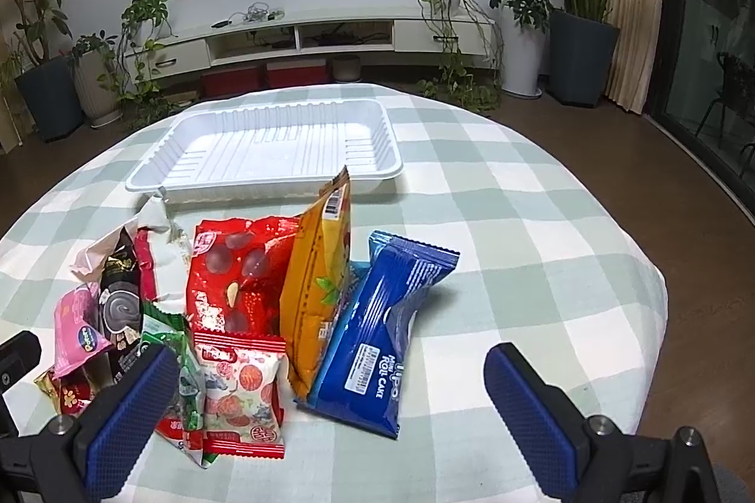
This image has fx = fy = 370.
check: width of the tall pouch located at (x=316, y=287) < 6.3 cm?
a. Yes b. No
a
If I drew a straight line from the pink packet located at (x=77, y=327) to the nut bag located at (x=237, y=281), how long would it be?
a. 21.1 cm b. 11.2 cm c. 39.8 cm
b
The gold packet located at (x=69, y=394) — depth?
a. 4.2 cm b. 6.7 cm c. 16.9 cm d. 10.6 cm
c
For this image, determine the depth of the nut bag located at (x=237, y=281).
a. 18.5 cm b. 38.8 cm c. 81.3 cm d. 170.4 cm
a
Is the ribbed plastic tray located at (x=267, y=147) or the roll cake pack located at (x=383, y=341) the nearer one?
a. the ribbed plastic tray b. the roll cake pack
b
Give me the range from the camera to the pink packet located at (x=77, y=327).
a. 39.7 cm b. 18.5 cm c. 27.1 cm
b
